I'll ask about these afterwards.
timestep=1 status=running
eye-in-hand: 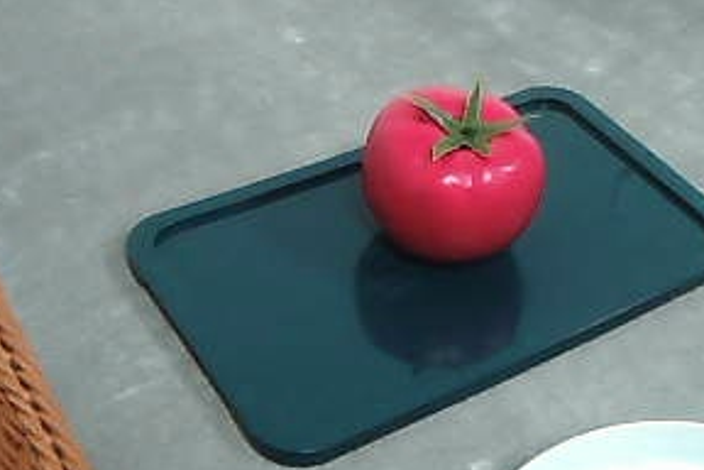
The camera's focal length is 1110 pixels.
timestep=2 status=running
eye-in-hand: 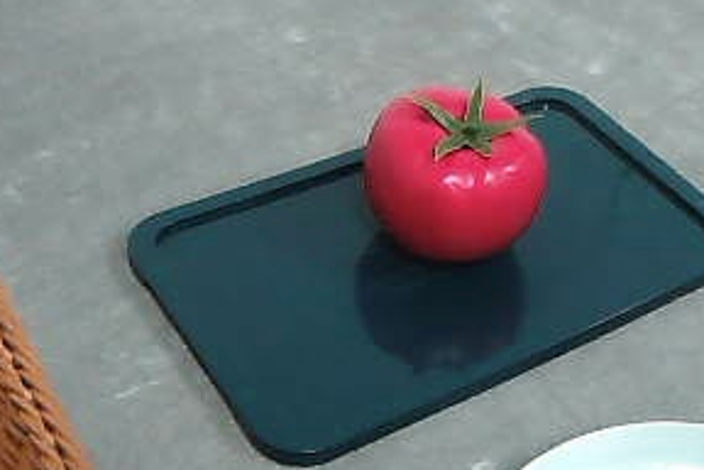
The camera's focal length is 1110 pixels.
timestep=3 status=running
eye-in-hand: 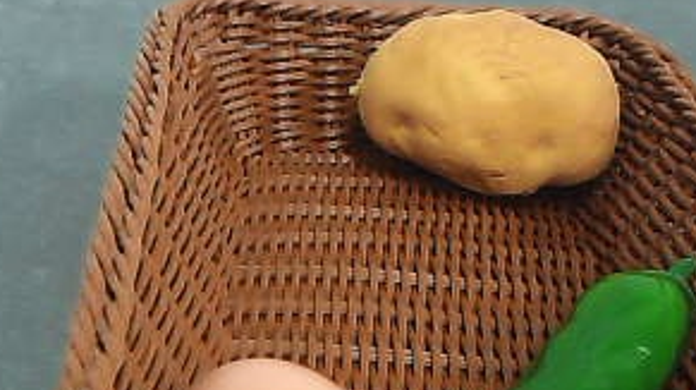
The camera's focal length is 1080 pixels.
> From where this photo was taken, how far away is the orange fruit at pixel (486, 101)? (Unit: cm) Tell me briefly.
37.1 cm.
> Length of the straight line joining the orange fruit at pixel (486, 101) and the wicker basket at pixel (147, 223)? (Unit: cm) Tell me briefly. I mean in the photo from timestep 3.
roughly 14.8 cm
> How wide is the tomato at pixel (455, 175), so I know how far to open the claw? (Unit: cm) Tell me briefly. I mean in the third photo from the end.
Looks like 8.3 cm.
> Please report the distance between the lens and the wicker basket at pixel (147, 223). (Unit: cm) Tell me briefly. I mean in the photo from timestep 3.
Depth: 28.4 cm.
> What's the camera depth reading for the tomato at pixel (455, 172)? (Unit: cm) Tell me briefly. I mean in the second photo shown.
48.0 cm, roughly.
